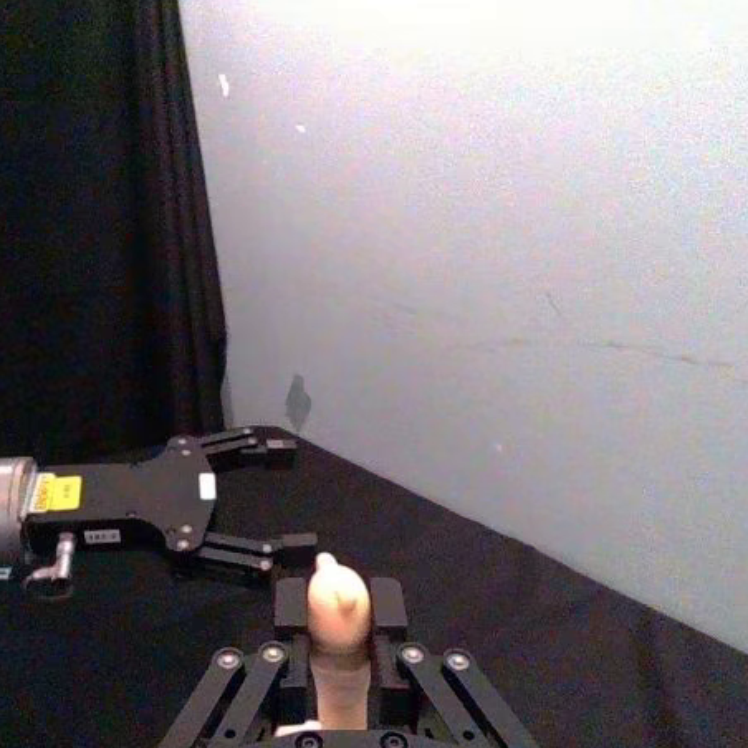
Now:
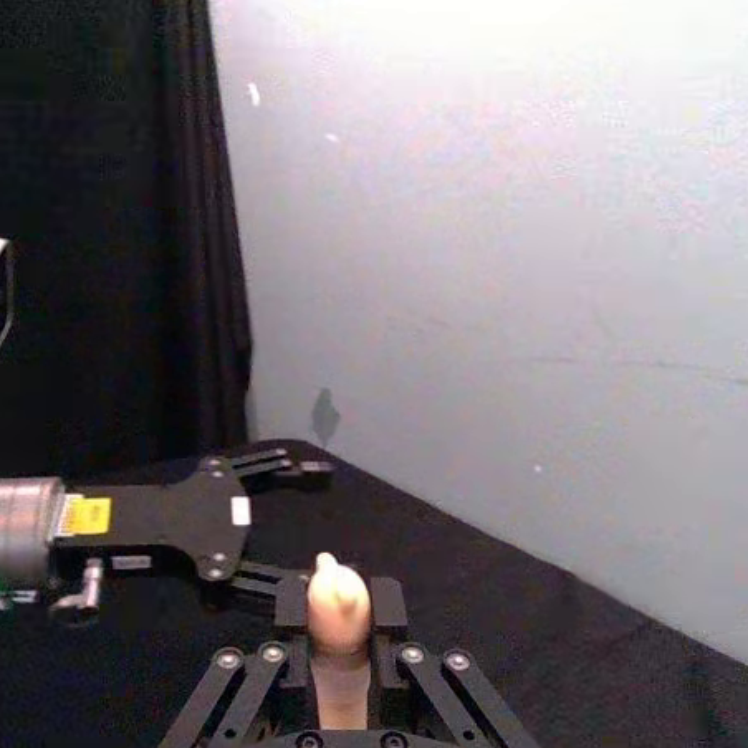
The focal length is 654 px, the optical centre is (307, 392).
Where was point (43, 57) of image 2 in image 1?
[13, 46]
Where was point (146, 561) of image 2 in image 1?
[116, 535]
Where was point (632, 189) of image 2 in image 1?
[581, 177]
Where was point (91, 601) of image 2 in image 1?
[63, 573]
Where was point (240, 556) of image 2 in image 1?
[206, 528]
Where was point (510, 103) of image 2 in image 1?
[468, 94]
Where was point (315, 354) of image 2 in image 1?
[287, 341]
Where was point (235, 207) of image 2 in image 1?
[208, 197]
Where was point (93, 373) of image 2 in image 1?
[68, 362]
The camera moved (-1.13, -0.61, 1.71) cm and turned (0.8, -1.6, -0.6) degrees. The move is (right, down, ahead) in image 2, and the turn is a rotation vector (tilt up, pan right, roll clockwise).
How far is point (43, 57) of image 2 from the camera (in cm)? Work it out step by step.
In image 1: (13, 46)
Lens distortion: small
Without the rotation = (13, 46) rotated by (-0.8, 1.6, 0.6) degrees = (40, 59)
Disparity in x = 40 - 43 = -3 px, too small to triangulate
Depth ≈ 82.3 cm
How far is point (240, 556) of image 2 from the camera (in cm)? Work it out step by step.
In image 1: (206, 528)
Lens distortion: small
Without the rotation = (206, 528) rotated by (-0.8, 1.6, 0.6) degrees = (223, 536)
Disparity in y = 536 - 556 = -20 px
Pixels from centre = 536 - 392 = 144 px
Depth = (focal length * move down - pixels from centre * move ahead) / disparity = (654 * (-0.61) - 144 * 1.71) / (-20) = (-398.94 - 246.24) / (-20) = -645.18 / (-20) = 32.3 cm
